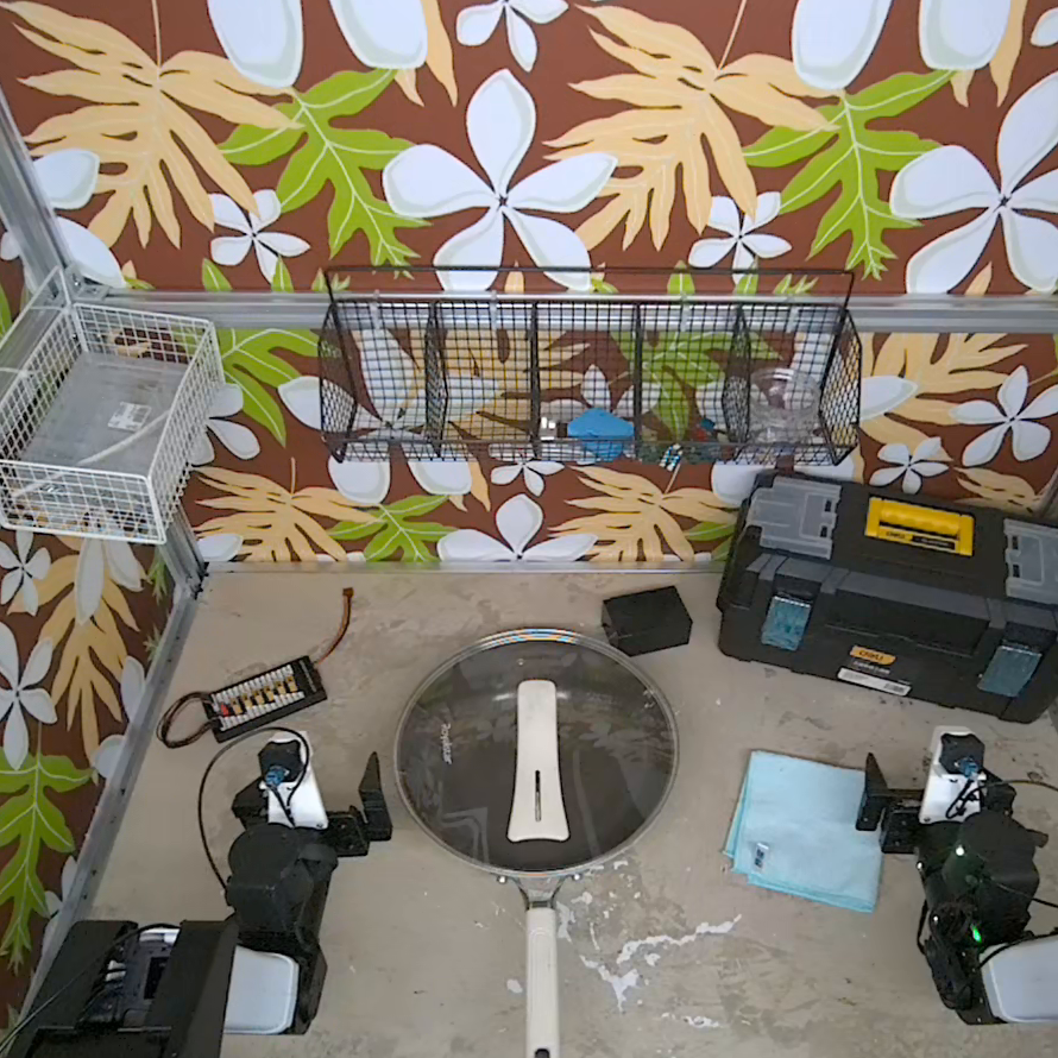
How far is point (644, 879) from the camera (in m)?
0.942
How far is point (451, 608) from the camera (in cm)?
119.3
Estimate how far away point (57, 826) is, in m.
0.955
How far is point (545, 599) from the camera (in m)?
1.202
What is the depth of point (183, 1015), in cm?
46.7
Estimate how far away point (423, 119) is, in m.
0.817
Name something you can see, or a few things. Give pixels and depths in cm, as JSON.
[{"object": "blue object in basket", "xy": [603, 433], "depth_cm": 96.4}, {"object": "black wire basket", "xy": [539, 363], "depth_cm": 98.6}]
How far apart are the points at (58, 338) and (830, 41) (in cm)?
79.3
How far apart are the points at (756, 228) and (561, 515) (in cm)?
44.9
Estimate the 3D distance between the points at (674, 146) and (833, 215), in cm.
18.2
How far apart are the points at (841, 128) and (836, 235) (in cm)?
10.4
